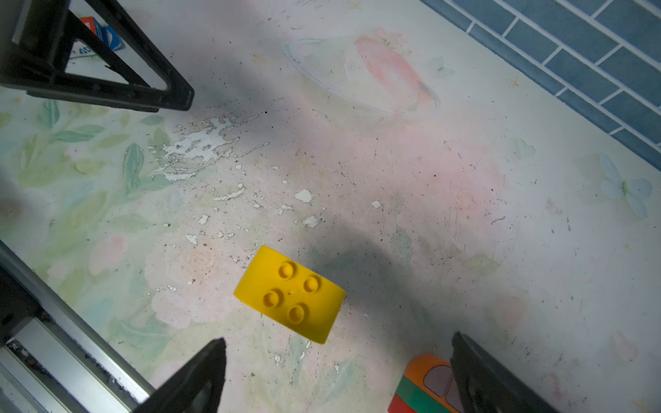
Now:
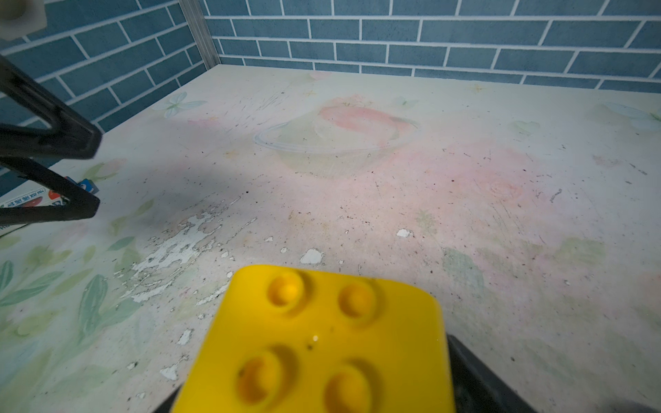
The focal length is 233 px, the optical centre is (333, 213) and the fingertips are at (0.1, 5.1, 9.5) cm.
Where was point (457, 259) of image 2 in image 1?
[402, 238]
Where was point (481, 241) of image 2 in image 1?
[425, 232]
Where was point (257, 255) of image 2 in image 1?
[263, 178]
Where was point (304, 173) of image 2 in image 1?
[320, 114]
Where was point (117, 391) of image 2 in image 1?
[157, 237]
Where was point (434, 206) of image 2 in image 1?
[409, 192]
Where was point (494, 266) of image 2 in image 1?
[423, 252]
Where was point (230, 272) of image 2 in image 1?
[241, 183]
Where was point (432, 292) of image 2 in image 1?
[375, 252]
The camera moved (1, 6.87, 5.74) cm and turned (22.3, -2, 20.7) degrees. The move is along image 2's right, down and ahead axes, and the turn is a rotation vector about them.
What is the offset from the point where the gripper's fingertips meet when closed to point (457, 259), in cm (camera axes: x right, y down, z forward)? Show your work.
Same point in image 1: (402, 238)
Lens distortion: small
Corrected for the turn = (402, 238) rotated by (-22.3, 2, -20.7) degrees = (441, 305)
Disparity in y = 305 − 259 = 46 px
Pixels from centre = 305 − 213 = 92 px
Depth = (focal length × move down − pixels from centre × move ahead) / disparity = (233 × 6.87 − 92 × 5.74) / 46 = (1600.71 − 528.08) / 46 = 1072.63 / 46 = 23.3 cm
Right of the camera ≈ 12.4 cm
Down from the camera ≈ 4.3 cm
From the fingertips = (right, down, depth) − fingertips = (12.4, 4.3, 23.3) − (0.1, 5.1, 9.5) = (12.3, -0.8, 13.8) cm
Between the fingers? no
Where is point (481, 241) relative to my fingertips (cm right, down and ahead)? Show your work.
Same point in image 1: (425, 232)
Lens distortion: small
Corrected for the turn = (425, 232) rotated by (-22.3, 2, -20.7) degrees = (461, 289)
Disparity in y = 289 − 241 = 48 px
Pixels from centre = 289 − 213 = 76 px
Depth = (focal length × move down − pixels from centre × move ahead) / disparity = (233 × 6.87 − 76 × 5.74) / 48 = (1600.71 − 436.24) / 48 = 1164.47 / 48 = 24.3 cm
Right of the camera ≈ 15.4 cm
Down from the camera ≈ 2.6 cm
From the fingertips = (right, down, depth) − fingertips = (15.4, 2.6, 24.3) − (0.1, 5.1, 9.5) = (15.3, -2.5, 14.8) cm
Between the fingers? no
